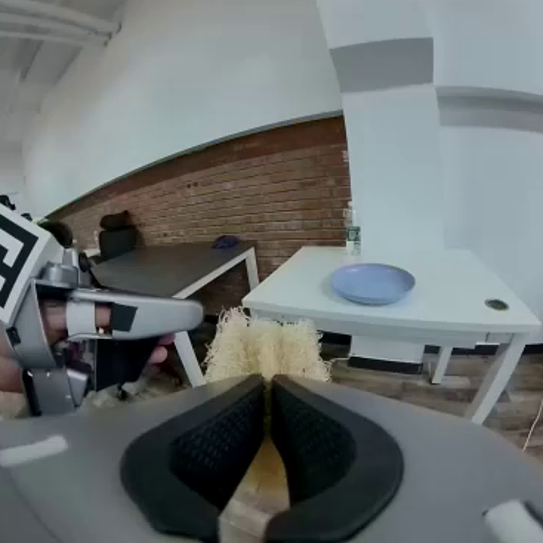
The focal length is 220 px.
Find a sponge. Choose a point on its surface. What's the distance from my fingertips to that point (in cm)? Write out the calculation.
Where the fingertips would meet: at (255, 371), depth ~ 10.7 cm
Sponge: at (267, 348), depth ~ 11.4 cm
Ahead = object depth - fingertip depth = 11.4 - 10.7 = 0.7 cm
Right of the fingertips ~ 0.6 cm
Down from the fingertips ~ -1.0 cm
Distance = sqrt(ahead**2 + right**2 + down**2) = sqrt(0.7**2 + 0.6**2 + (-1.0)**2) = 1.4 cm
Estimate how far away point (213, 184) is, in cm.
146.3
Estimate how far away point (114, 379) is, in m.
0.16
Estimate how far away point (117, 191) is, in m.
1.92
